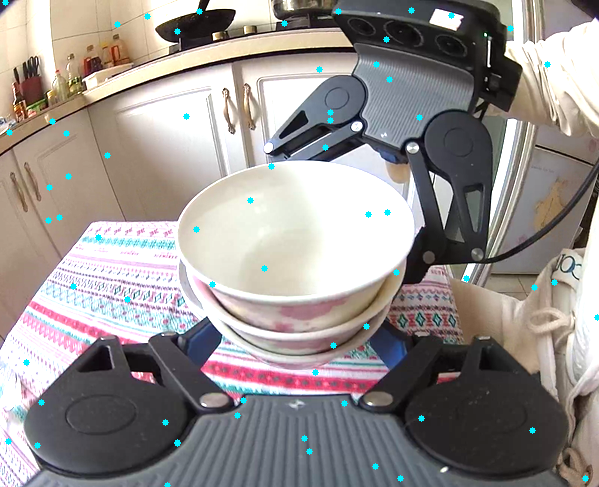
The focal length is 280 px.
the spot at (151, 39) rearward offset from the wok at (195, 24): 286 millimeters.
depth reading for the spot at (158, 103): 721 millimeters.
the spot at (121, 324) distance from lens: 266 millimeters.
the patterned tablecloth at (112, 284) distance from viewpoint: 314 millimeters.
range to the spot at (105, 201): 938 millimeters.
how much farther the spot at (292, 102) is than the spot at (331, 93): 529 millimeters.
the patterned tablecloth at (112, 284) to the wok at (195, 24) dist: 882 millimeters.
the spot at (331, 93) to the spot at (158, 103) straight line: 809 millimeters.
